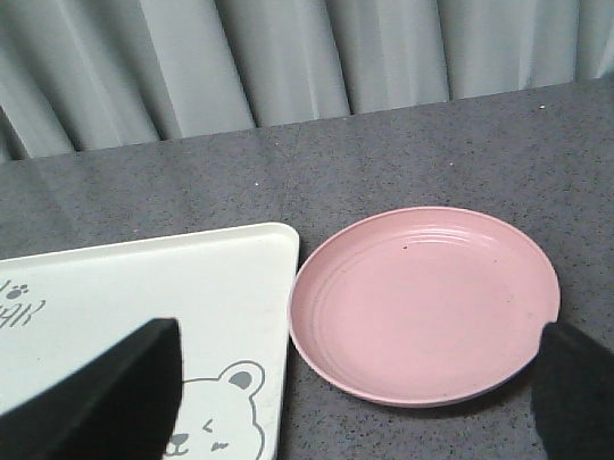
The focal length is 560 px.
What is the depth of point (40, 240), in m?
0.608
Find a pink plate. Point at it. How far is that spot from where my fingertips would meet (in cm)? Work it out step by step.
Where the fingertips would meet: pixel (364, 361), depth ≈ 12.0 cm
Pink plate: pixel (423, 306), depth ≈ 43.5 cm
Forward = object depth - fingertip depth = 43.5 - 12.0 = 31.5 cm
Right of the fingertips ≈ 4.6 cm
Down from the fingertips ≈ 3.6 cm
Total distance = sqrt(forward^2 + right^2 + down^2) = sqrt(31.5^2 + 4.6^2 + 3.6^2) = 32.0 cm
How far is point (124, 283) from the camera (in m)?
0.518
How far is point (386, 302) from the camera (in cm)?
44.3
